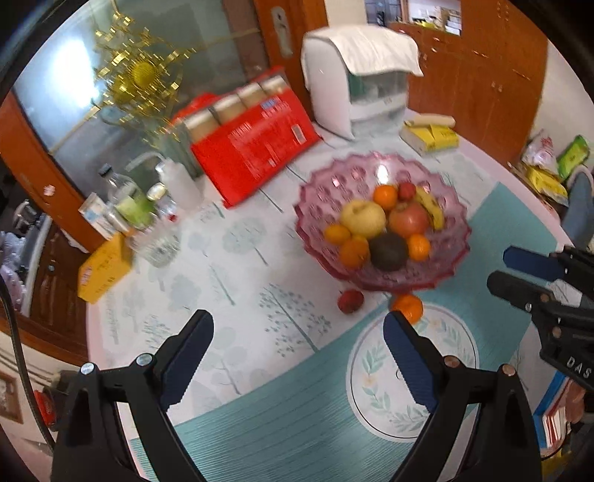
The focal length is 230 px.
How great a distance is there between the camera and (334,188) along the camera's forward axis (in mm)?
391

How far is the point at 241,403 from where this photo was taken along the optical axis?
262mm

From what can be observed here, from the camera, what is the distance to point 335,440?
0.22 m

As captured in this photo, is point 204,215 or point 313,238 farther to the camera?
point 204,215

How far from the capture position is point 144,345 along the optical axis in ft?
1.07

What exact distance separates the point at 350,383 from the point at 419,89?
7.613 feet

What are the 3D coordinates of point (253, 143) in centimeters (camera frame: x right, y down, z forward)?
(-8.3, -21.2, 40.9)

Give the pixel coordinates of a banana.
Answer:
(432, 211)

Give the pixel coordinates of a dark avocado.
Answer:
[388, 252]

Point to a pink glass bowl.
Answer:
(334, 178)

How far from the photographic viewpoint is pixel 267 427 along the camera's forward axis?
24.0 cm

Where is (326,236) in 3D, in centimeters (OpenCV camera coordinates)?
(4.5, -2.1, 33.0)

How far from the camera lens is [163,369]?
0.07 metres

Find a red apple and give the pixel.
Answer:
(408,219)

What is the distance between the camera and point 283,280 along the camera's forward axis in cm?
35.7

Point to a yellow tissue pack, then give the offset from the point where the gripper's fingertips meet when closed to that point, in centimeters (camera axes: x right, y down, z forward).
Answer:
(430, 135), offset (32.5, -31.4, 29.6)

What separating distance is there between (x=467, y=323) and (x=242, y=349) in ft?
1.13

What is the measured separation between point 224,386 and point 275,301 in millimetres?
153

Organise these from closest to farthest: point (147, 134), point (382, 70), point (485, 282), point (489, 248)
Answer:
point (485, 282)
point (489, 248)
point (382, 70)
point (147, 134)

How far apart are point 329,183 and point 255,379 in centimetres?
33.7

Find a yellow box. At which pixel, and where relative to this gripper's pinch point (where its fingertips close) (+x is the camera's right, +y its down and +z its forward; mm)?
(104, 267), offset (-442, 3, 258)

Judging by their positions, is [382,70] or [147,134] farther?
[147,134]

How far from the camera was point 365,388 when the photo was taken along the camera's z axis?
0.25 m
